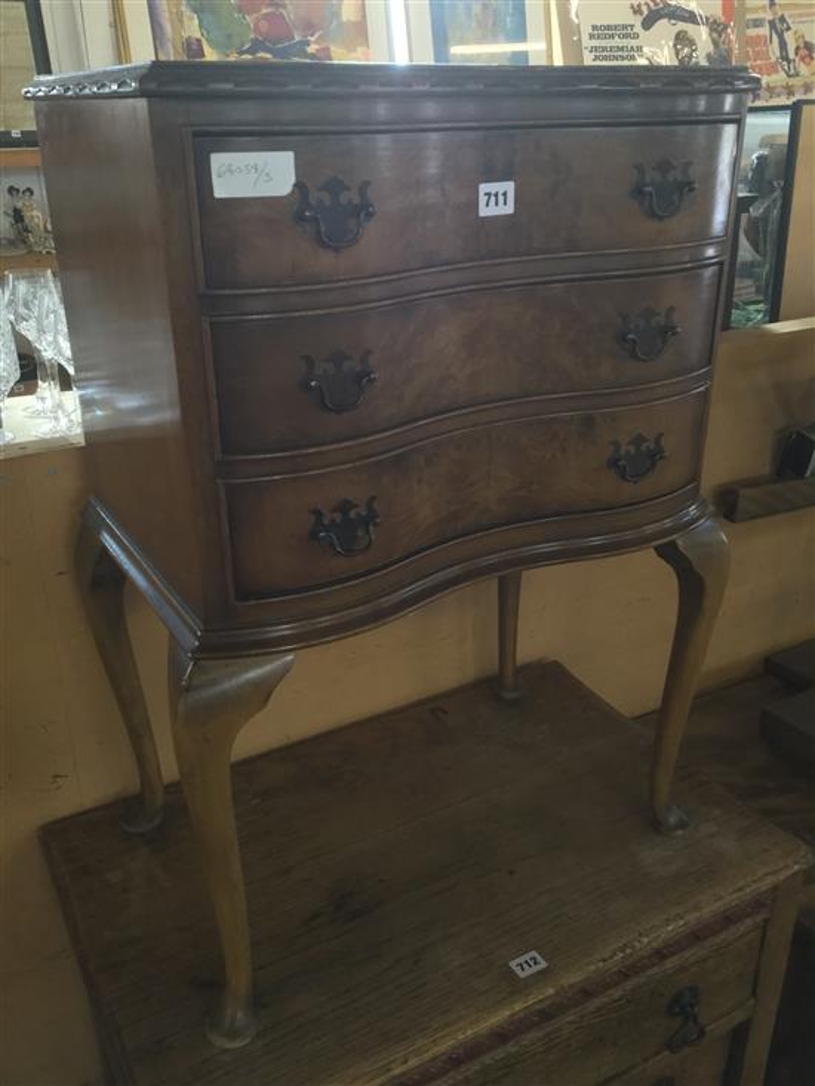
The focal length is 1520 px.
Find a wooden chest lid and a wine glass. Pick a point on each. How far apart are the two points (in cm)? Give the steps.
Wooden chest lid: pixel (372, 79), depth ≈ 121.9 cm
Wine glass: pixel (54, 357), depth ≈ 167.8 cm
Offset in the image plane ≈ 39.9 cm
Depth offset = 167.8 - 121.9 = 45.9 cm
Distance = sqrt(offset in the image plane^2 + depth offset^2) = sqrt(39.9^2 + 45.9^2) = 60.8 cm
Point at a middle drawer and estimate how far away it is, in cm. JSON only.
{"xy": [449, 354], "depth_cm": 137.1}
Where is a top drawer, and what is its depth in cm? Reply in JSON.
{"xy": [448, 203], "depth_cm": 131.1}
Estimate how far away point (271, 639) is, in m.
1.336
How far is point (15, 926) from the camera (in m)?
1.741
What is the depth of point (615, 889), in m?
1.634
